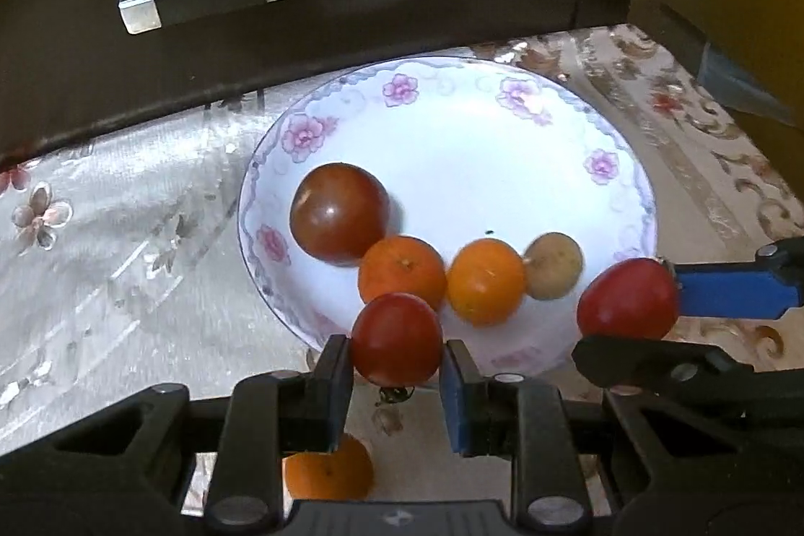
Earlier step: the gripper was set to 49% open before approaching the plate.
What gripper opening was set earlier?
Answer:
49% open
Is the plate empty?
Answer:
No, there are several round items on it.
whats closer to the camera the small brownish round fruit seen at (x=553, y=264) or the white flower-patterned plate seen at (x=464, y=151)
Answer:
The small brownish round fruit sits closer.
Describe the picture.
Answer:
A black gripper holds a round red fruit or vegetable in front of a white floral plate with several round items on it, while another gripper-like tool holds a red item at the right.
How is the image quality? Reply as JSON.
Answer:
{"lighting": "uneven, with glare on the shiny cloth", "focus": "slightly soft", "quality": "moderate"}
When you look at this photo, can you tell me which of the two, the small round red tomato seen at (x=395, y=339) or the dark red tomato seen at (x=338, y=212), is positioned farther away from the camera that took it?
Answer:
That would be the dark red tomato.
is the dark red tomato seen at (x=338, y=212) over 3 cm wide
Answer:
yes
